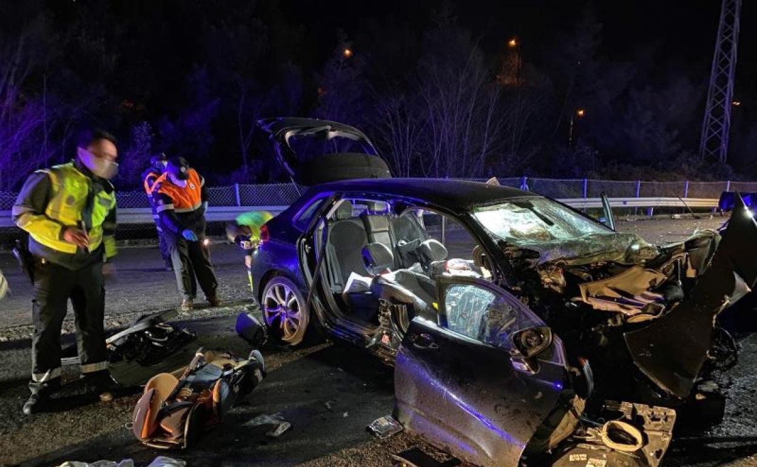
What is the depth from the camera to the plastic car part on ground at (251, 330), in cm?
459.4
